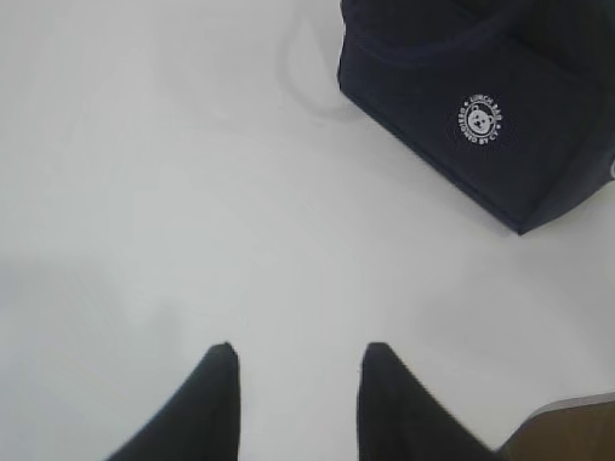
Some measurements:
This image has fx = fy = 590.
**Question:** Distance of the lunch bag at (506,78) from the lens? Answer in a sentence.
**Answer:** Its depth is about 38.8 cm.

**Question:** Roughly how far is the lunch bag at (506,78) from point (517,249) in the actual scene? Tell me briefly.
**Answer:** 12.1 cm or so.

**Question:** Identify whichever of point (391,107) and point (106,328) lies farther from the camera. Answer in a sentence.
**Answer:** Point (391,107) lies farther out.

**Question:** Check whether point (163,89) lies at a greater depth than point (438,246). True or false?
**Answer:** True

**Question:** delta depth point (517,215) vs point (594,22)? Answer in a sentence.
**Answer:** That's about 9.9 cm.

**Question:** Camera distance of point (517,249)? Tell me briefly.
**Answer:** Approximately 43.2 cm.

